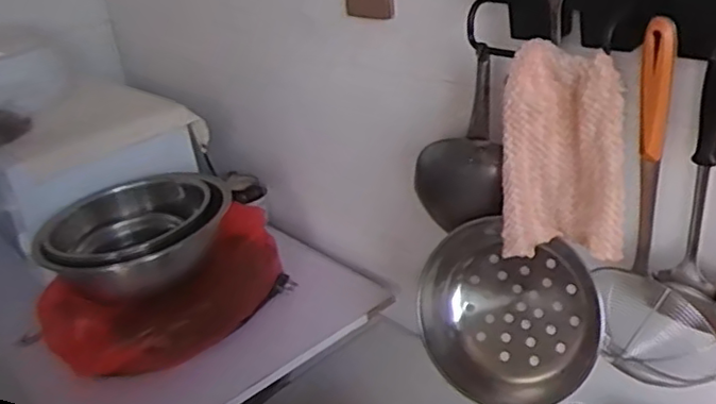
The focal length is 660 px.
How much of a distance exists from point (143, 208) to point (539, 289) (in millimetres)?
710

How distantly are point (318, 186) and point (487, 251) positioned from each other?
2.029ft

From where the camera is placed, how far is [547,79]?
2.152 feet

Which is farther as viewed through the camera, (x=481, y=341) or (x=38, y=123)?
(x=38, y=123)

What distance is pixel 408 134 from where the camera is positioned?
1.285 metres

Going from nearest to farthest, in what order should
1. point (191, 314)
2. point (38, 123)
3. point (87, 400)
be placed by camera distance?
1. point (191, 314)
2. point (87, 400)
3. point (38, 123)

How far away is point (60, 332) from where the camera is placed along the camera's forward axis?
3.301ft

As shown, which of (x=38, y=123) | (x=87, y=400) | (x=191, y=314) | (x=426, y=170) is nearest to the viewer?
(x=426, y=170)

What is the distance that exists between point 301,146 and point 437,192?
1.845 ft

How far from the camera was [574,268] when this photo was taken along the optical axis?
74.4 cm

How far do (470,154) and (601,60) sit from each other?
20.9cm

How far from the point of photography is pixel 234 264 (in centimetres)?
108.4

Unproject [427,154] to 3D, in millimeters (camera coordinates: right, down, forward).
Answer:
(88, -60, 832)

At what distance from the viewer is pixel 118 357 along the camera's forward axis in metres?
0.965

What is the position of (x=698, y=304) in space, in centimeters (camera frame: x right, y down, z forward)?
(35.4, 10.6, 68.4)

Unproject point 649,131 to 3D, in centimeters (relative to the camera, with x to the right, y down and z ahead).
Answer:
(28.0, -6.8, 63.3)

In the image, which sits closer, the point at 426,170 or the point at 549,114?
the point at 549,114

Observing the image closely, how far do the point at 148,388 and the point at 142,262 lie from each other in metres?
0.288

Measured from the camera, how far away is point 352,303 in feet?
3.951

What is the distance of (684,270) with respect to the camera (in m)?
0.665

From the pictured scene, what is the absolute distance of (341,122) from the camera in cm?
133.2

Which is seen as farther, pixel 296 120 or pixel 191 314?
pixel 296 120

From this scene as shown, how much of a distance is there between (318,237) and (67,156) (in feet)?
1.675
